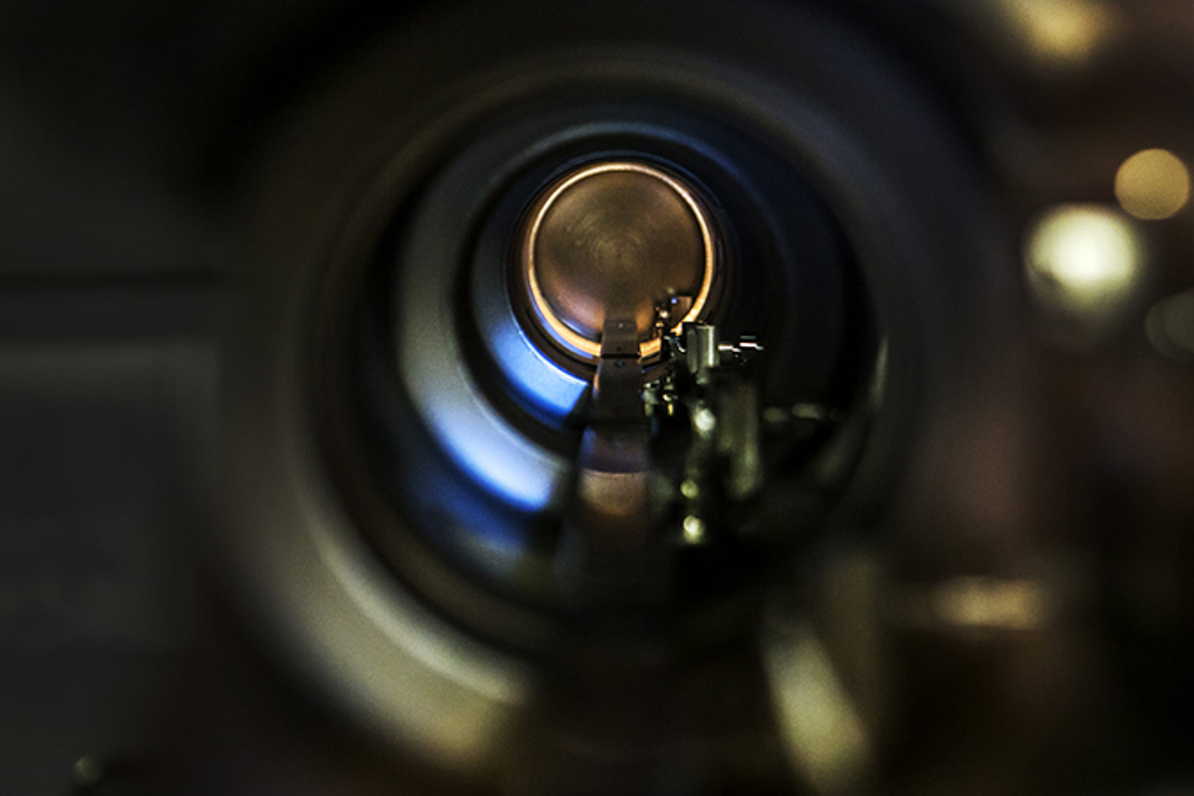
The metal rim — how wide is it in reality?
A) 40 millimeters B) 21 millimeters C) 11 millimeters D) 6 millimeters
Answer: A)
